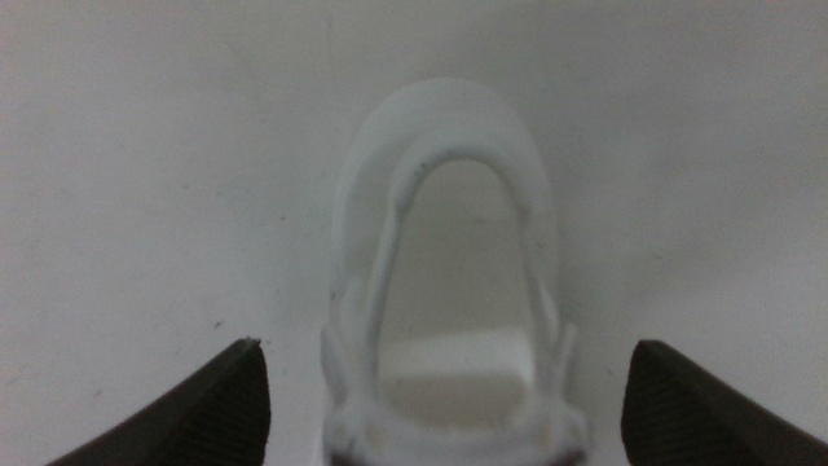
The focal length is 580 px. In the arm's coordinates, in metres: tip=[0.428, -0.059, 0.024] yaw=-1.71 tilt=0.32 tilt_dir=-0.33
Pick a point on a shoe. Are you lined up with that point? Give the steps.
Shoe: at (445, 271)
Where the gripper would land: (430, 362)
Gap right in the image ≈ 0.004 m
Gap up in the image ≈ 0.023 m
Image right, in the arm's axes = (cos(yaw), sin(yaw)) = (cos(-1.71), sin(-1.71)) = (-0.139, -0.990)
Image up, in the arm's axes = (-sin(yaw), cos(yaw)) = (0.990, -0.139)
Move = gap right * image right + gap up * image up = 0.004 * (-0.139, -0.990) + 0.023 * (0.990, -0.139) = (0.022, -0.007) m
Target = tip + move = (0.428, -0.059) + (0.022, -0.007) = (0.450, -0.066) m
Length of the move = sqrt(0.022^2 + (-0.007)^2) = 0.023 m
Lined up (within 0.02 m)? 0.023 >= 0.02, so no
